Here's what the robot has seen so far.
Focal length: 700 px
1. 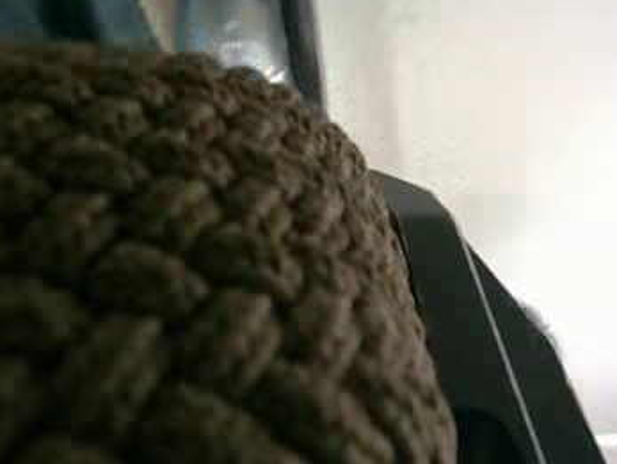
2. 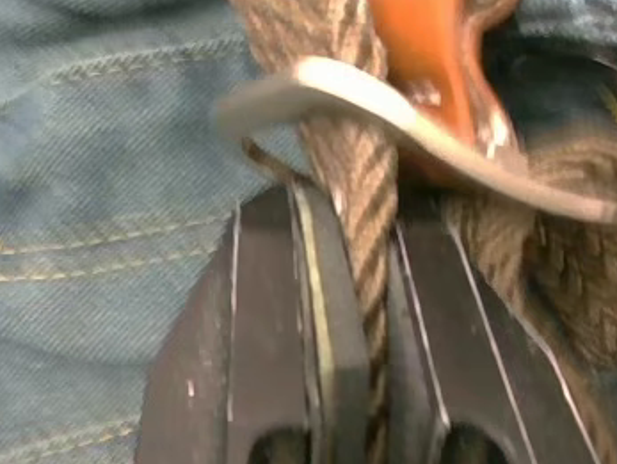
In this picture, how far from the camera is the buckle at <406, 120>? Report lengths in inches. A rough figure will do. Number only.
3

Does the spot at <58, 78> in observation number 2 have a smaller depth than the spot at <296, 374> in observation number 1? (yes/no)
no

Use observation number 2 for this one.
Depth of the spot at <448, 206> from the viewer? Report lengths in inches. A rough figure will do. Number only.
3

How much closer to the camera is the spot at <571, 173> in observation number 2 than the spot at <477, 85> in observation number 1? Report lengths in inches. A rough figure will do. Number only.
29

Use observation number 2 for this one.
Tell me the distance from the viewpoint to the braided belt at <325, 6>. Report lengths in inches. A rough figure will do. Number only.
3

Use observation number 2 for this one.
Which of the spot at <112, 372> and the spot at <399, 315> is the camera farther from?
spot at <112, 372>

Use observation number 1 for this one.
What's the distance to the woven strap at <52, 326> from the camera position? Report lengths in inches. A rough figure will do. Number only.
2

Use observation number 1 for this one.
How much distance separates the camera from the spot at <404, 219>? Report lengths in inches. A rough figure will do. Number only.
3

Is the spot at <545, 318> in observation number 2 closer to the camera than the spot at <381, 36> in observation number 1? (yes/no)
yes

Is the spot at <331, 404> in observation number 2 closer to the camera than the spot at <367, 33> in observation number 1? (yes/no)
yes

